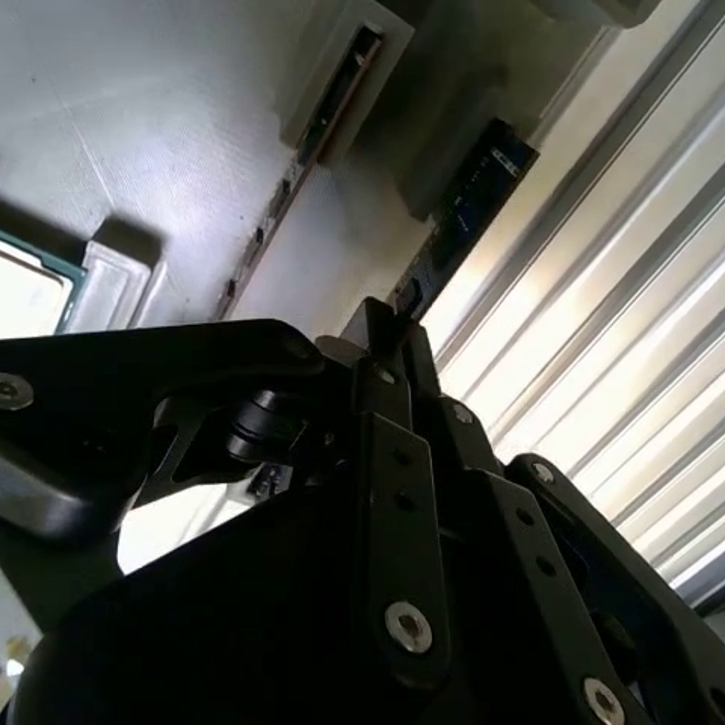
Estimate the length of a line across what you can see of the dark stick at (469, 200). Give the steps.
Real size ≈ 5.0 cm
Opposite edges: (395, 303), (516, 136)
Size in pixels = √((516 − 395)² + (303 − 136)²) = 206 px
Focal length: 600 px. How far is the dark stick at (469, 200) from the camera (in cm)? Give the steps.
Distance from the camera = focal length × real size / size in pixels = 600 × 5.0 / 206 = 14.6 cm
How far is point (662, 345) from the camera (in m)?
0.21
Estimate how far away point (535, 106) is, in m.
0.16
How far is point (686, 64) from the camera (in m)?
0.16
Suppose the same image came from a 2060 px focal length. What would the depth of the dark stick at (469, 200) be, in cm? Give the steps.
Distance from the camera = focal length × real size / size in pixels = 2060 × 5.0 / 206 = 50.0 cm
